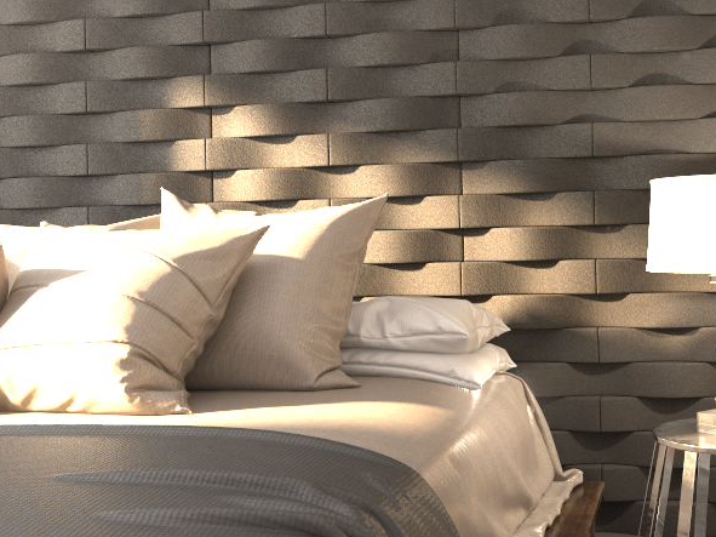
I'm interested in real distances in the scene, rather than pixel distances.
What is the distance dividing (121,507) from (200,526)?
0.45 ft

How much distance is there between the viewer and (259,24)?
132 inches

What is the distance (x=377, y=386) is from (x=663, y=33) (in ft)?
4.27

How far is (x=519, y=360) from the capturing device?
3138 millimetres

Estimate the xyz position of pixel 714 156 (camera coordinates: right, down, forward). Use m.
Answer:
(1.02, -0.32, 2.95)

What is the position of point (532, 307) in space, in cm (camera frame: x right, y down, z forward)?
(51, 11, 308)

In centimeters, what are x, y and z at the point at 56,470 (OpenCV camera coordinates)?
(-46, 31, 172)

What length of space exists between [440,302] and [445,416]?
551mm

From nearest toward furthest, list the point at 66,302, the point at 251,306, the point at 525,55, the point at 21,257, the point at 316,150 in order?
the point at 66,302 < the point at 251,306 < the point at 21,257 < the point at 525,55 < the point at 316,150

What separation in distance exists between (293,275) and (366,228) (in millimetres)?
253

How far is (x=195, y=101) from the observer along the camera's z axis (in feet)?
11.1

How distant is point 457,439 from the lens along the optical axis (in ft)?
7.30

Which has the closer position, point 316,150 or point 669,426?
point 669,426

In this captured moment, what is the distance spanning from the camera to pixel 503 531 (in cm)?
230

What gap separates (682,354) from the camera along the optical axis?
118 inches

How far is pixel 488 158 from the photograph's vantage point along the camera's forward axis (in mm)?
3123

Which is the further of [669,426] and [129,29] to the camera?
[129,29]

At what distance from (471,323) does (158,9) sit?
4.76ft

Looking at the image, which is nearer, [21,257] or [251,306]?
[251,306]

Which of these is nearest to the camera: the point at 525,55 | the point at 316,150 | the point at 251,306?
the point at 251,306

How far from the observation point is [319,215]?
8.90ft

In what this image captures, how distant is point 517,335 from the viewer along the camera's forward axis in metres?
3.14

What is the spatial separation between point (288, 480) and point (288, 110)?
187 cm
